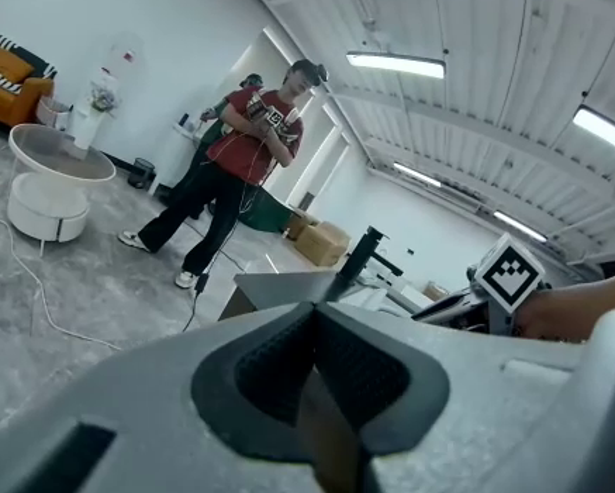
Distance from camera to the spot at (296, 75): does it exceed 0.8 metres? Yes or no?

yes

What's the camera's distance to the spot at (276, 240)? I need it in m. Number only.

3.50

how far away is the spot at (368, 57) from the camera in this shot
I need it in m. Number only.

1.65

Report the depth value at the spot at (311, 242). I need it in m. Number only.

3.59

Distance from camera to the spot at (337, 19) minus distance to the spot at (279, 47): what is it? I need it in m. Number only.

-0.62

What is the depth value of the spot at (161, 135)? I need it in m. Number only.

2.07

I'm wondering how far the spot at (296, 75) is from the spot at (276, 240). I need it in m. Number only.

2.72

